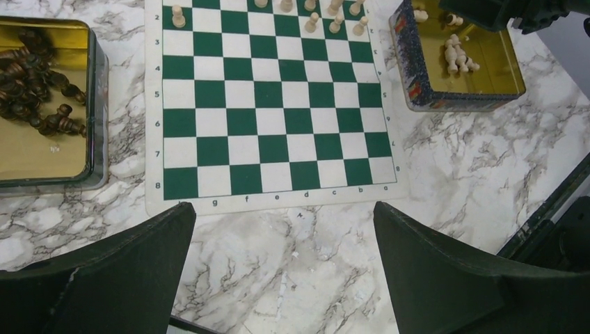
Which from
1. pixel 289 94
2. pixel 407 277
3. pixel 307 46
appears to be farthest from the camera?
pixel 307 46

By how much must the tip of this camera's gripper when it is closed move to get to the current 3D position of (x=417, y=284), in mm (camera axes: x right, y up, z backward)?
(46, -18, 53)

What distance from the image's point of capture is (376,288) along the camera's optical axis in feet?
1.22

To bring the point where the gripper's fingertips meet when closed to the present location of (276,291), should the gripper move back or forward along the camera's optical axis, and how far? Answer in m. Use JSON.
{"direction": "forward", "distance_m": 0.194}

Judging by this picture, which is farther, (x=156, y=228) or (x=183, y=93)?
(x=183, y=93)

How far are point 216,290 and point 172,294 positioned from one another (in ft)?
0.74

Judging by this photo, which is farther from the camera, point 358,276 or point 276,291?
point 358,276

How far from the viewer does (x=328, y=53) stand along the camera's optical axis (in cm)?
43.8

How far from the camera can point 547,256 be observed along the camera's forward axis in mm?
440

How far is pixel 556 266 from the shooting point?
435 mm

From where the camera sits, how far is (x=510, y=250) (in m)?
0.44

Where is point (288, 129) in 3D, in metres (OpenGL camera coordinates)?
(-0.012, 0.054, -0.394)

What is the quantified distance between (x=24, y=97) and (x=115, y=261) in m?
0.33

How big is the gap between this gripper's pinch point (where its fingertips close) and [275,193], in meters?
0.22

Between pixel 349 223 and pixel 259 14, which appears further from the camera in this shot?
pixel 259 14

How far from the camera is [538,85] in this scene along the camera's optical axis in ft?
1.76

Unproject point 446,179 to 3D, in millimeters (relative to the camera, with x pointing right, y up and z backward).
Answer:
(217, -12, -438)

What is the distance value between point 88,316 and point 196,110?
0.33 m

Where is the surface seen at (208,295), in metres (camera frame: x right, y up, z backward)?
(-0.097, -0.135, -0.325)

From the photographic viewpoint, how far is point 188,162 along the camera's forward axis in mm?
352

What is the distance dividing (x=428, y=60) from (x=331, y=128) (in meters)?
0.22

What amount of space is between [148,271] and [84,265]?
0.100 feet

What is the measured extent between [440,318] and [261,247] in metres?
0.28

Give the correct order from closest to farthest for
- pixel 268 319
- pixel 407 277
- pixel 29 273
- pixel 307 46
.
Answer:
pixel 29 273 < pixel 407 277 < pixel 268 319 < pixel 307 46

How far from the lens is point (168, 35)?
0.39 meters

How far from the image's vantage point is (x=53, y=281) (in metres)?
0.06

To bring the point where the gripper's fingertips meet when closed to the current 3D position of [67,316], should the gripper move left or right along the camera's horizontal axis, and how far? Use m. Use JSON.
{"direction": "left", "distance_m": 0.044}
